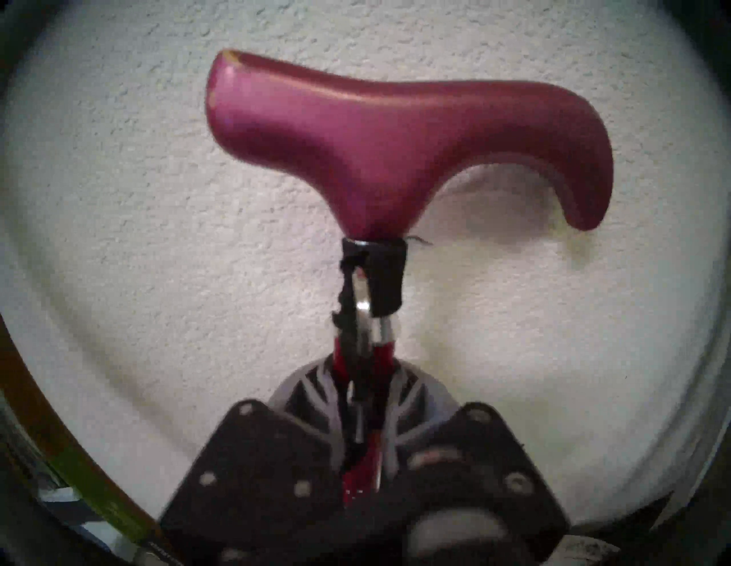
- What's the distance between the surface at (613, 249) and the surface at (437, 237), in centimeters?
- ~8.5 cm
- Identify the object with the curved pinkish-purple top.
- It is a walking cane with a curved handle.
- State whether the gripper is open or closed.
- Closed around the shaft
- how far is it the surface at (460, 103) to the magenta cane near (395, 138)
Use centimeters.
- ~1.7 cm
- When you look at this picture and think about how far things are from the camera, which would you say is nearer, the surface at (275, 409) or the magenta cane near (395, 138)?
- The magenta cane near (395, 138)
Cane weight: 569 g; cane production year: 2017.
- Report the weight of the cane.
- 569 g
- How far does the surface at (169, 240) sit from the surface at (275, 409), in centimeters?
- ~9.6 cm
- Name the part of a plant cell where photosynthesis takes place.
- The chloroplast
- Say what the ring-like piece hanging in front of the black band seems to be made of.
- Shiny metal
